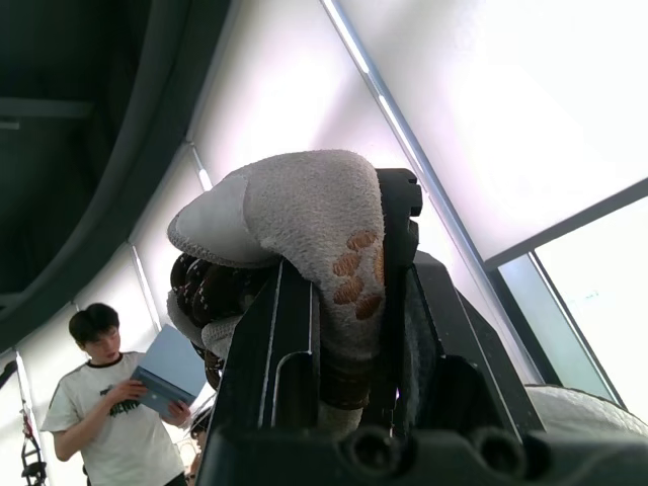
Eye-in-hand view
What is the true 3D distance from the spot at (528, 193) to the spot at (539, 68)? Roughly is fine. Answer: 285mm.
How far away does the spot at (459, 210) sit from the point where this was shot? Roughly is fine. Answer: 1011mm.
How far is the spot at (509, 383) from where the picture was taken? Roughly is fine. Answer: 63mm.
The spot at (251, 214) to the spot at (197, 224), how far? Roughly is fine. Answer: 16mm.
What depth would a depth sensor at the camera report for the spot at (367, 392)? Roughly is fine. Answer: 77mm.
